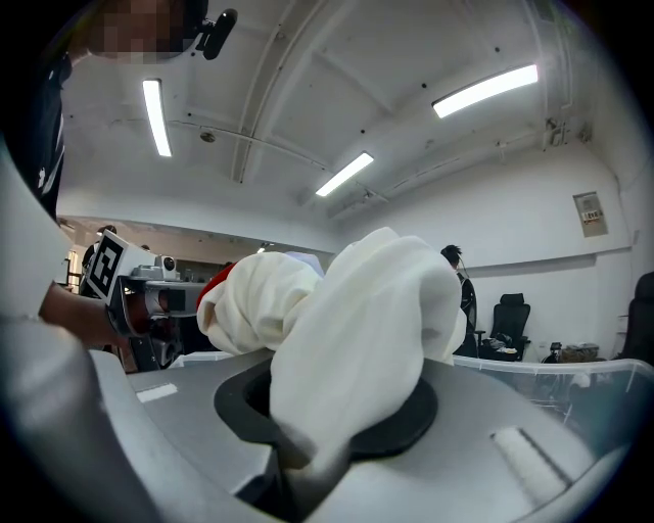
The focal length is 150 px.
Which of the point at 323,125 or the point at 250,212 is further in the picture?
the point at 250,212

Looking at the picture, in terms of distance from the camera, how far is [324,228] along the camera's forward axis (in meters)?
3.936

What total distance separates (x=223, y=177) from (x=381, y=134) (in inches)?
120.07

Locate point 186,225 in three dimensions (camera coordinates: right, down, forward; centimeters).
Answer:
(-255.3, -71.0, 218.9)

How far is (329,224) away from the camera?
4.045 meters

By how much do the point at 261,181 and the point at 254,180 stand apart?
0.135 m

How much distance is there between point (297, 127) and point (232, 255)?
190.08 inches

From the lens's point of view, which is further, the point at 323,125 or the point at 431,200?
the point at 431,200

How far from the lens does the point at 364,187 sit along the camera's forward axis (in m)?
2.542

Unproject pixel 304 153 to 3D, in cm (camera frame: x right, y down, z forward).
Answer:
(-39.3, -190.4, 230.9)

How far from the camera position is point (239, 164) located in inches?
95.28

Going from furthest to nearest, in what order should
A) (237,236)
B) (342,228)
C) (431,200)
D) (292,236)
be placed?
(342,228), (292,236), (237,236), (431,200)

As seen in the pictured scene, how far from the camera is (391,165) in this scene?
2285 mm

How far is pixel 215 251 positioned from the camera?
4892mm

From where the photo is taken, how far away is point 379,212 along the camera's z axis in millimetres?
3181

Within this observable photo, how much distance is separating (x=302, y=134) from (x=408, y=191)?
2.136 metres

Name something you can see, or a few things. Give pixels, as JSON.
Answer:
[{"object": "cream cloth", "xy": [358, 336]}]

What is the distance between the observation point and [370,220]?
3381 mm
